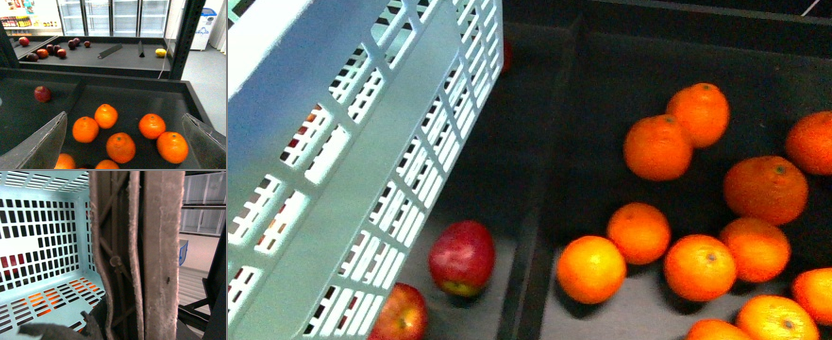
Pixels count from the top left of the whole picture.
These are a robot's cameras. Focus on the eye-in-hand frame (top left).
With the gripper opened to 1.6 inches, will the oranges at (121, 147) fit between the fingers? nope
